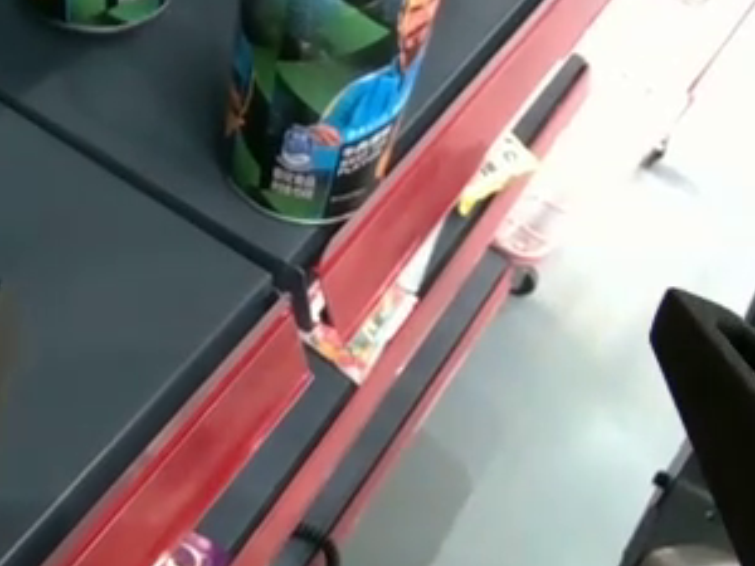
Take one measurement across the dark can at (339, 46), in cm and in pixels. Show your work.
Real size ≈ 6.2 cm
Edges: (236, 32), (421, 58)
Size in pixels = √((421 - 236)² + (58 - 32)²) = 187 px
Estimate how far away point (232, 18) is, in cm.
38.6
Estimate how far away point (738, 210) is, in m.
1.728
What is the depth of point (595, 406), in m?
1.435
